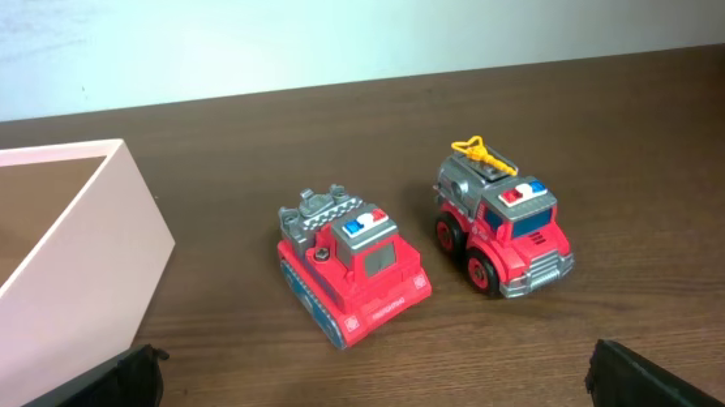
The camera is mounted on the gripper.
If the image were mistakenly rotated a full 360 degrees, which side of centre would the box seen at (61, 241) land on, right or left?

Left

Which way should the box seen at (61, 241) be pushed to move it toward the nearest side edge of the photo, right or left?

Left

